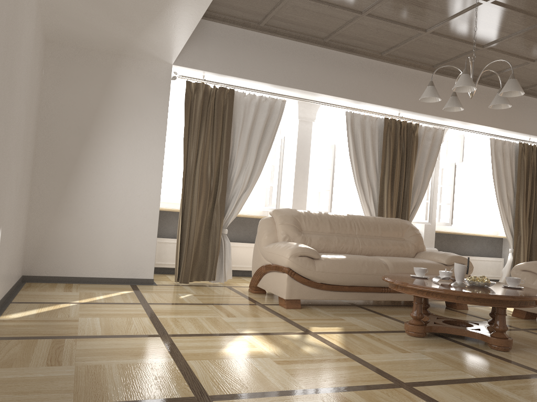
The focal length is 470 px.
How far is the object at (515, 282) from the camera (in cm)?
351.5
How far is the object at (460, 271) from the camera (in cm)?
335.4
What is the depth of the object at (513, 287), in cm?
351.9
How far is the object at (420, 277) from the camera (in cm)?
374.2
